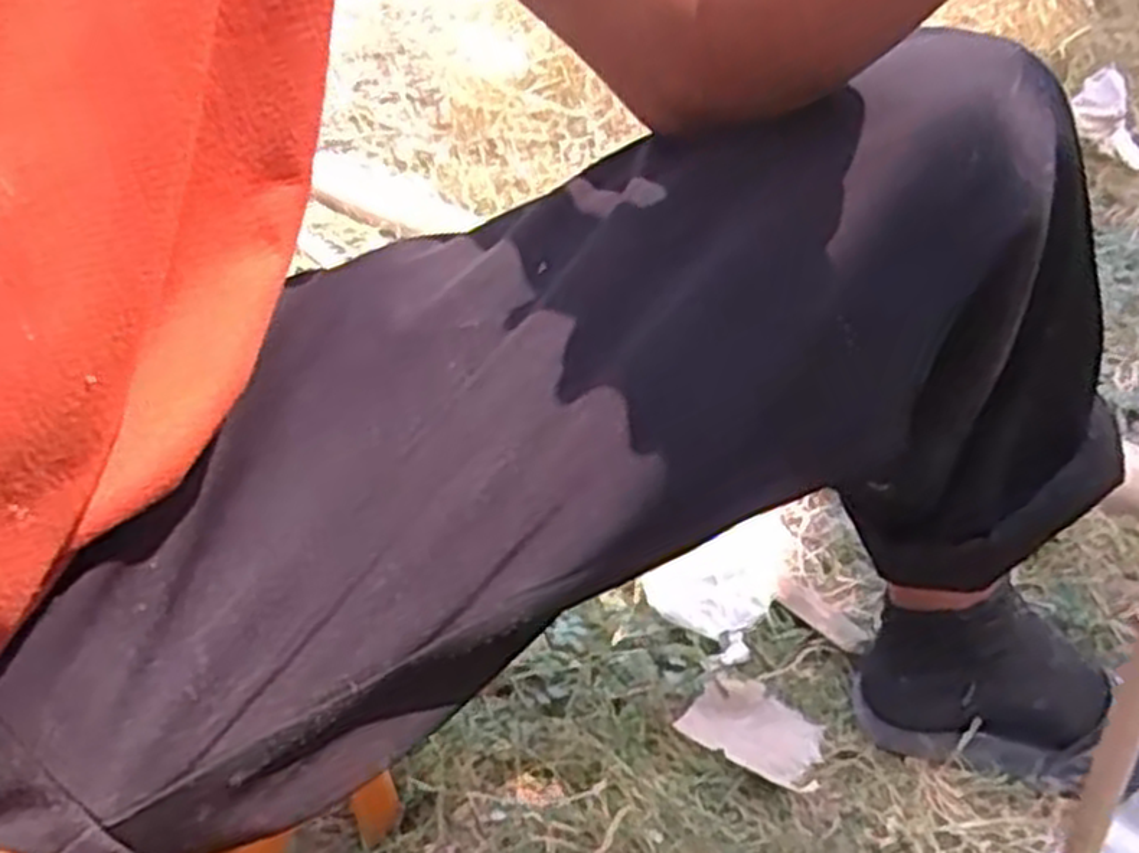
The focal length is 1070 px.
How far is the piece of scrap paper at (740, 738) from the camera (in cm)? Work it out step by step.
Edge pixels: (682, 714), (817, 786)
Real span ≈ 10.2 cm
Span in the image = √((817 - 682)² + (786 - 714)²) = 153 px
Distance from the camera = focal length · real span / span in the image = 1070 · 10.2 / 153 = 71.3 cm
